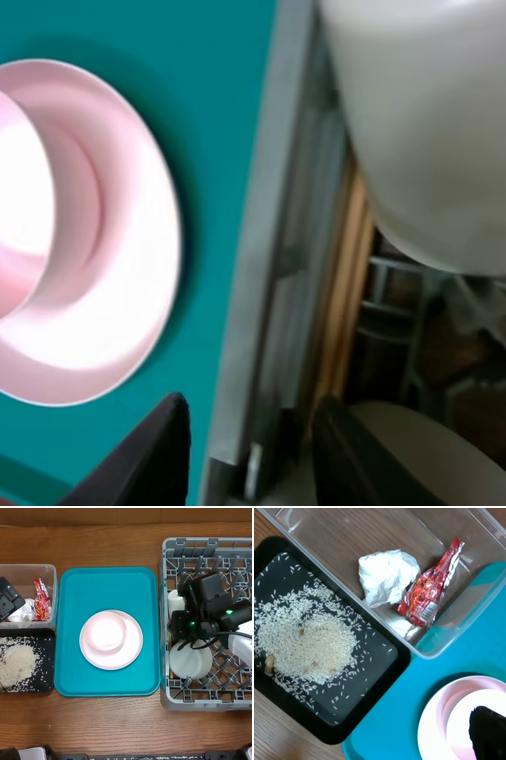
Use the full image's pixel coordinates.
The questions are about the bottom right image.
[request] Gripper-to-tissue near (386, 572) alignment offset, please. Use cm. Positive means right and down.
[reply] [3.2, -1.1]
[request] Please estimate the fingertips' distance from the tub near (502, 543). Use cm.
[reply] 28.9
